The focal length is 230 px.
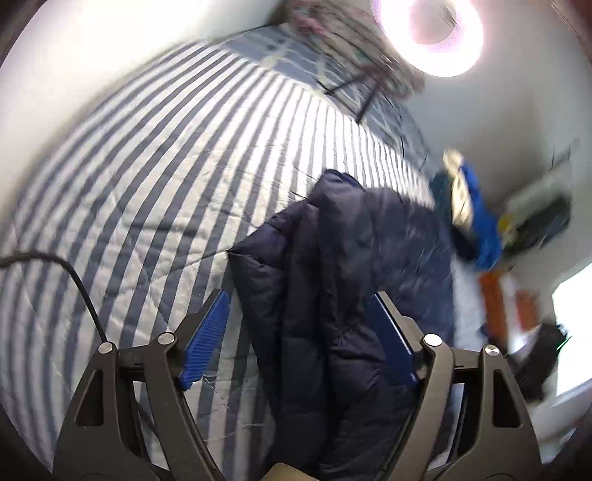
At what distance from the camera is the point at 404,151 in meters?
0.657

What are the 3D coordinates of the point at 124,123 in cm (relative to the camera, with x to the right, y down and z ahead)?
(-18.6, -11.9, 16.9)

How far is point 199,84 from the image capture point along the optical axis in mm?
260

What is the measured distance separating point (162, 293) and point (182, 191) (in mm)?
95

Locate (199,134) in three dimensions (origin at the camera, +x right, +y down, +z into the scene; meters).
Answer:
(-0.114, -0.115, 0.227)

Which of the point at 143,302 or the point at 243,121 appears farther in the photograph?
the point at 243,121

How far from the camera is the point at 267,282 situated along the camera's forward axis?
0.176 m

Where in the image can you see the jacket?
[332,296]

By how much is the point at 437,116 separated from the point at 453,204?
51.22 inches

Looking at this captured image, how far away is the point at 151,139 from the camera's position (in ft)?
0.604

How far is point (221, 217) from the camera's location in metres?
0.202

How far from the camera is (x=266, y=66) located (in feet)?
1.393

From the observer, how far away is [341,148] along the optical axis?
0.391 m

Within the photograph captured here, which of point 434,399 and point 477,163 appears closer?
point 434,399

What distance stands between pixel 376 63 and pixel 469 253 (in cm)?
87.5

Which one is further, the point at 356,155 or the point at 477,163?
the point at 477,163

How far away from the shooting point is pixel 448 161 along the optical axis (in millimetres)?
556

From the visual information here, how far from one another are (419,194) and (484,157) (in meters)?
1.777
